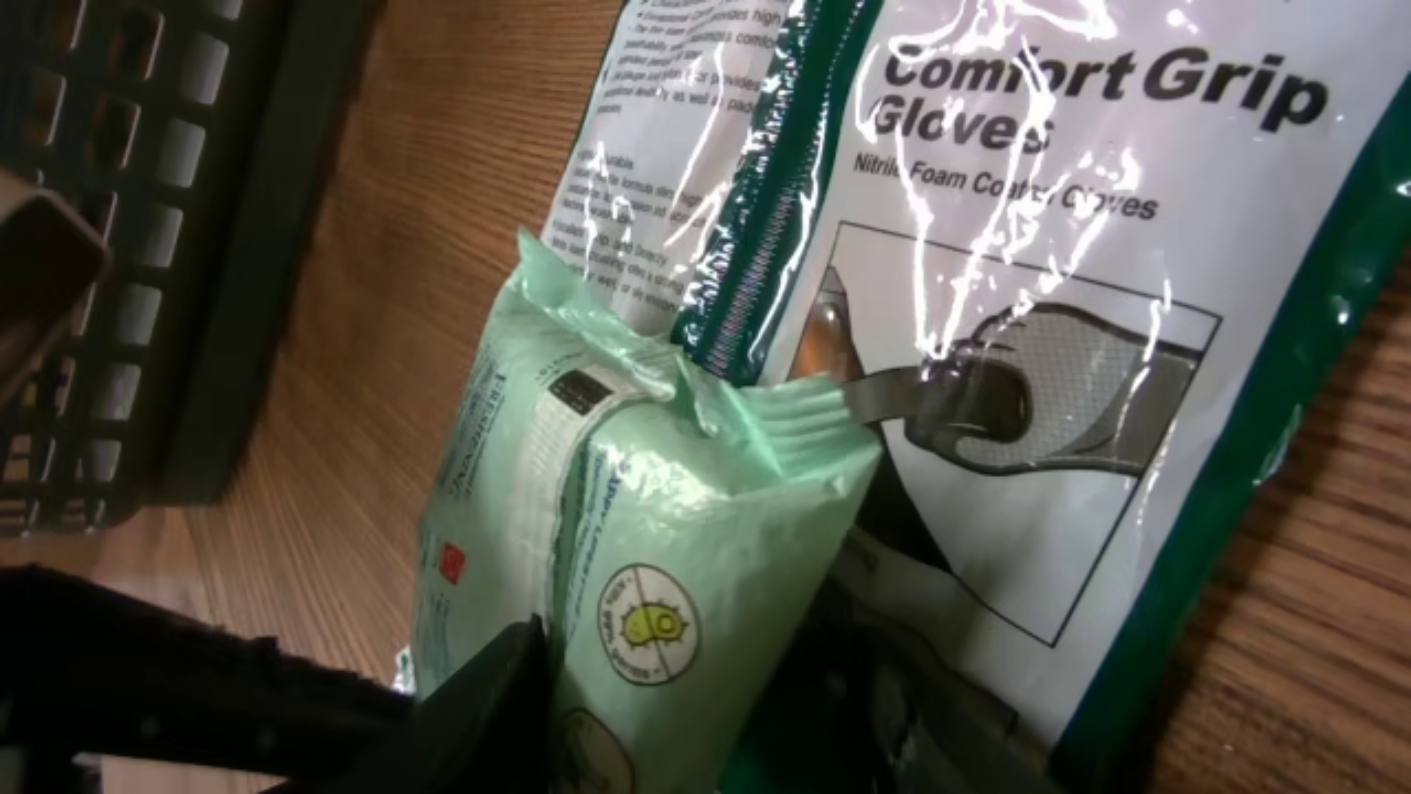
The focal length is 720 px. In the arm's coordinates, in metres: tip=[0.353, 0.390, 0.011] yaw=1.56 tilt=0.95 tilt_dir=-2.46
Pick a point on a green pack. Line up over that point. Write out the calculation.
Green pack: at (649, 495)
Where the gripper would land: (697, 658)
Offset right in the image ≈ 0.010 m, ignoring height (the point only appears left of the landing spot because of the viewpoint)
Offset up in the image ≈ 0.019 m
Image right, in the arm's axes = (cos(yaw), sin(yaw)) = (cos(1.56), sin(1.56)) = (0.011, 1.000)
Image up, in the arm's axes = (-sin(yaw), cos(yaw)) = (-1.000, 0.011)
Move = offset right × image right + offset up × image up = 0.010 × (0.011, 1.000) + 0.019 × (-1.000, 0.011) = (-0.019, 0.010) m
New position = tip + move = (0.353, 0.390) + (-0.019, 0.010) = (0.334, 0.400) m
Distance to move = √((-0.019)² + 0.010²) = 0.021 m
Lined up already (within 0.02 m)? 0.021 ≥ 0.02, so no
